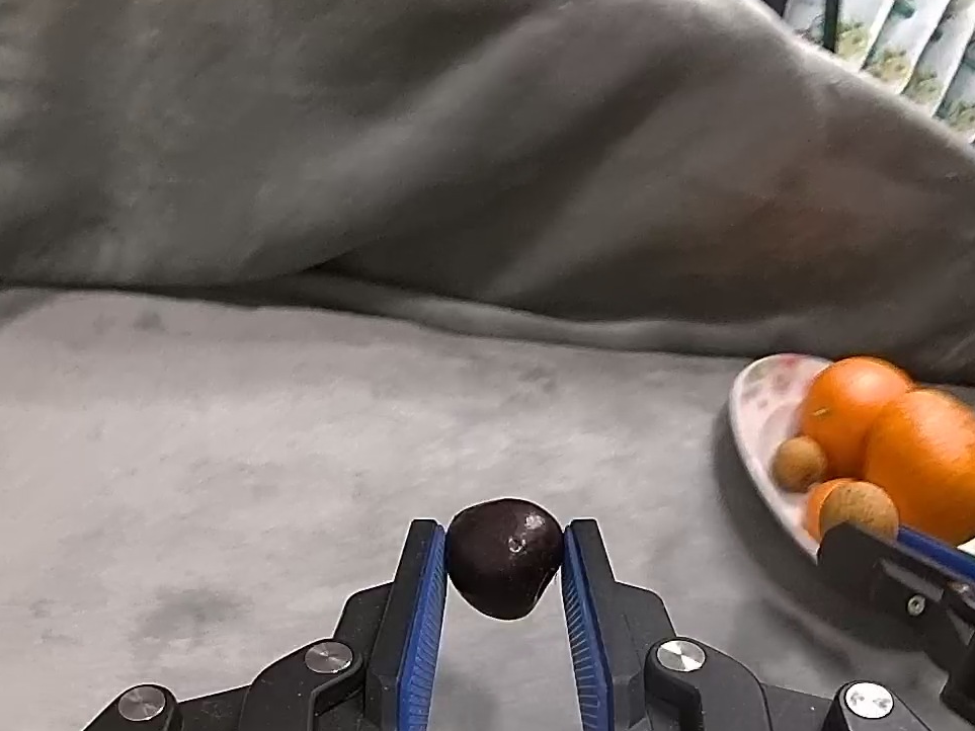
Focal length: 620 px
> What distance separates the dark fruit at (504,556) from the grey blanket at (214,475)?
about 144mm
> the depth at the grey blanket?
about 210mm
> Tell me the width of the dark fruit in the real world.
about 22mm
> Let me know the depth of the dark fruit.
about 112mm
